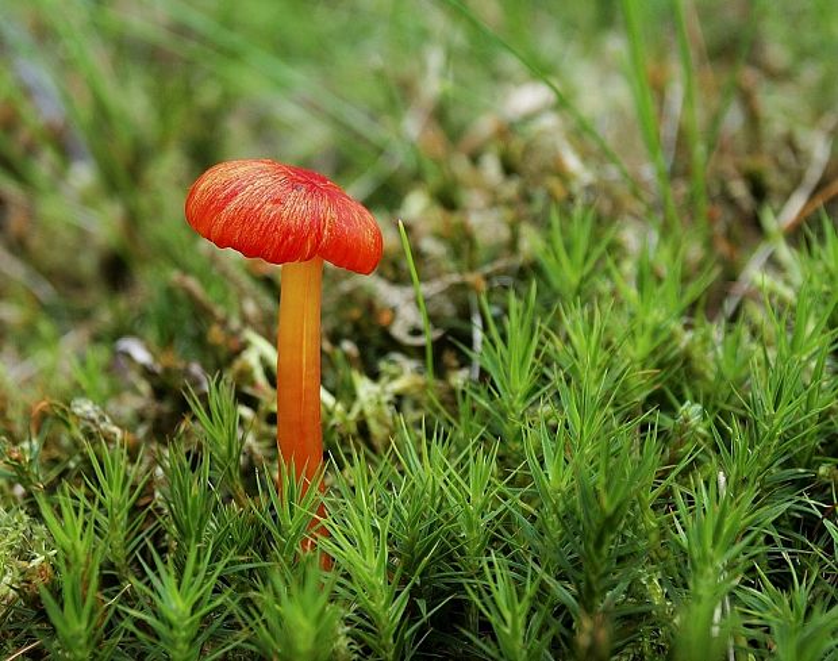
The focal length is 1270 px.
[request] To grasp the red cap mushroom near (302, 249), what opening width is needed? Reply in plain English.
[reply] Probably around 2.2 cm.
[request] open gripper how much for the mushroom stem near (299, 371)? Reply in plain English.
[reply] Roughly 0.5 cm.
